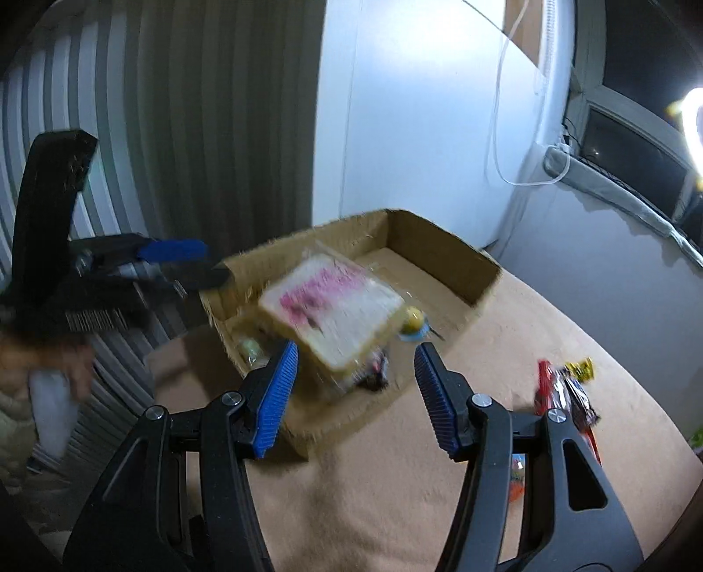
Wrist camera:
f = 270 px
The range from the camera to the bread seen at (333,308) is 20.1 cm.
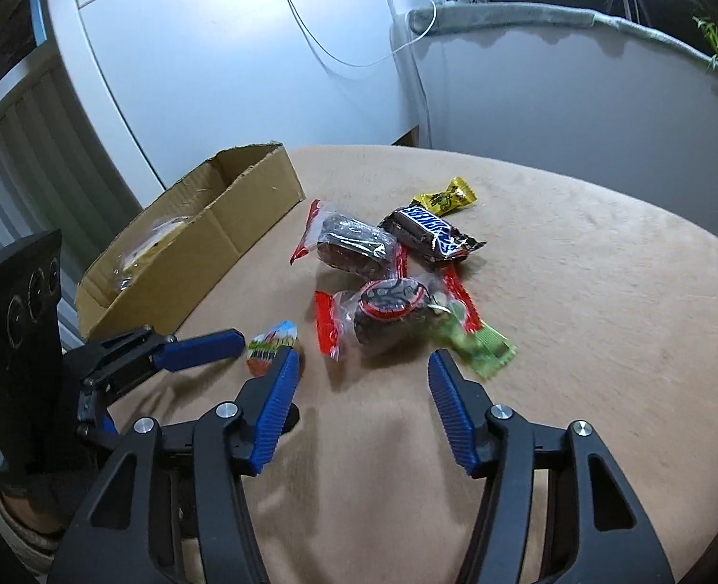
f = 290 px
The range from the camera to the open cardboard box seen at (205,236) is 21.2 cm.
